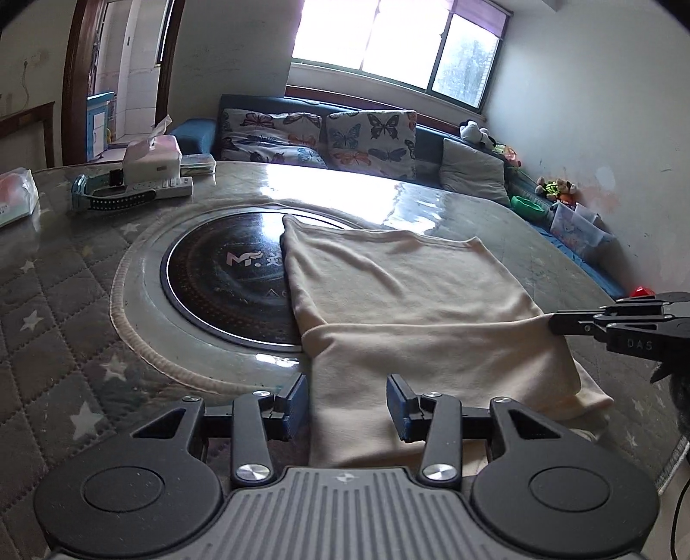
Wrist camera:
Q: Depth to the cream garment @ (410, 301), please. I need it in inches. No need to be exact. Format: JSON
A: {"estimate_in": 12}
Q: Judge whether the spot at (369, 415) lies more than 14 inches away from the camera. Format: JSON
A: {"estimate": false}
Q: I'd like the distance from the camera to the round black cooktop @ (228, 284). I need it in inches. No need to be exact. Format: JSON
A: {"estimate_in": 11}
Q: Which has the larger depth value, the spot at (173, 287) or the spot at (522, 423)? Format: JSON
A: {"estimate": "spot at (173, 287)"}
Q: Who is nearer to the camera, the spot at (221, 363) or the spot at (180, 299)? Format: JSON
A: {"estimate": "spot at (221, 363)"}
Q: Distance from camera to the spot at (279, 448): does it exceed 3 inches? Format: JSON
A: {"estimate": true}
Q: the depth at the spot at (510, 122)? I need it in inches. No need to be exact. Format: JSON
A: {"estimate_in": 97}
